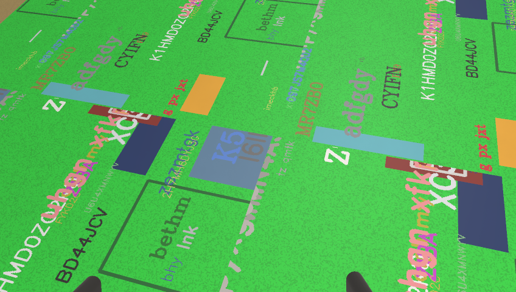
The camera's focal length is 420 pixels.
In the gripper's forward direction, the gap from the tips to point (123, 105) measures 15.1 inches.
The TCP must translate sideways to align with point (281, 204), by 1.4 inches right.
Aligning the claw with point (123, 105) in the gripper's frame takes 6.1 inches left and 2.7 inches up.
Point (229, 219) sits 10.5 inches from the gripper's fingertips.
